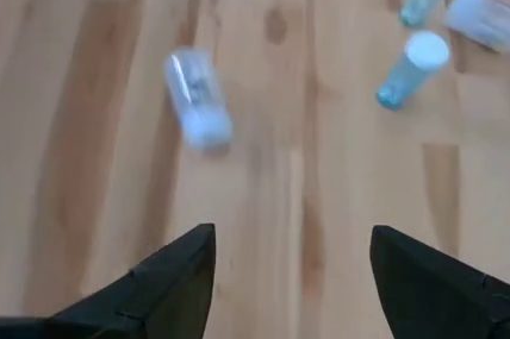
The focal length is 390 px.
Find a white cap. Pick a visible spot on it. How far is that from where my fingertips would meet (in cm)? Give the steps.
Where the fingertips would meet: at (301, 244), depth ≈ 11.0 cm
White cap: at (425, 49), depth ≈ 25.5 cm
Forward = object depth − fingertip depth = 25.5 − 11.0 = 14.5 cm
Right of the fingertips ≈ 9.6 cm
Down from the fingertips ≈ -10.4 cm
Straight-line distance = √(forward² + right² + down²) = √(14.5² + 9.6² + (-10.4)²) = 20.3 cm
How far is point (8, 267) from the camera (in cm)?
23.0
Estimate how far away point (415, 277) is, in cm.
8.3
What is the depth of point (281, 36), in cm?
31.8
